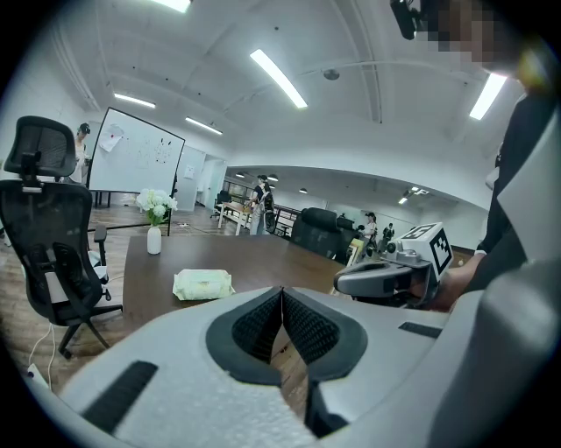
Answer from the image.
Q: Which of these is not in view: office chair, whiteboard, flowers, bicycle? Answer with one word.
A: Bicycle
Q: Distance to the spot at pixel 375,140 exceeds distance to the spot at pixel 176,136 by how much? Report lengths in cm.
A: Close to 73 cm.
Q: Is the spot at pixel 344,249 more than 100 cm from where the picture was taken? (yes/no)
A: yes
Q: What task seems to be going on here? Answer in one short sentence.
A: Someone seems to be using hand-held grippers at a table, perhaps to handle the things on it.
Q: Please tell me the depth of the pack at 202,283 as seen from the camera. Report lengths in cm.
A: Approximately 34 cm.
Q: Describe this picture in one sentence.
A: A gripper with dark ridged jaws points at a brown table holding a soft pack and a white vase of flowers, in a big bright room with office chairs, a whiteboard and several people.
